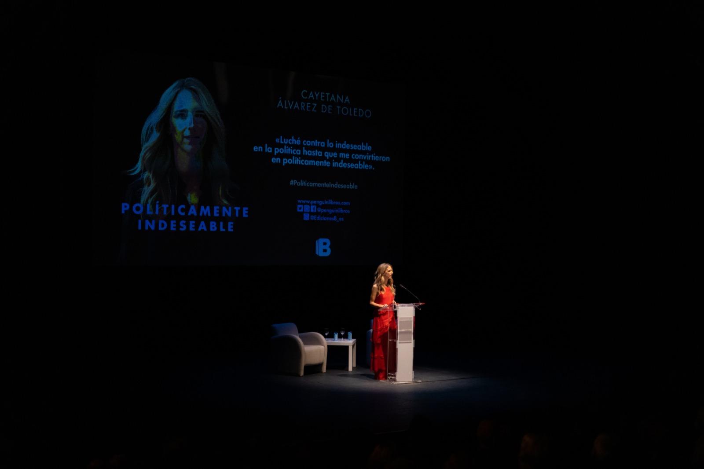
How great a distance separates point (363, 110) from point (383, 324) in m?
2.91

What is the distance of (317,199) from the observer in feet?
29.1

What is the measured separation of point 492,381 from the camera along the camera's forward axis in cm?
747

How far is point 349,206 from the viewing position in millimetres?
9086

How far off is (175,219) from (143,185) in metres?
0.48

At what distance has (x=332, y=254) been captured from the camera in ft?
29.5

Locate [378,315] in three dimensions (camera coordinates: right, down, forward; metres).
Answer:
(0.26, 0.79, 7.50)

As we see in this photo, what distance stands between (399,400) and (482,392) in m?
0.86

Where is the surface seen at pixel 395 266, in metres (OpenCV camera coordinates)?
(0.54, 0.40, 9.55)

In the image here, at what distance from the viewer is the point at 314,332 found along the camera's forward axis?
803cm

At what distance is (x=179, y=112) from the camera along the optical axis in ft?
26.9

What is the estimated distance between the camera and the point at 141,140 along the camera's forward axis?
8.00 meters

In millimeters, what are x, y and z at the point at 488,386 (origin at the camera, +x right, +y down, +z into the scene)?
(1260, 1411, 7125)

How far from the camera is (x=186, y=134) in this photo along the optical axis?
325 inches

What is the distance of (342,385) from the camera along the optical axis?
715cm
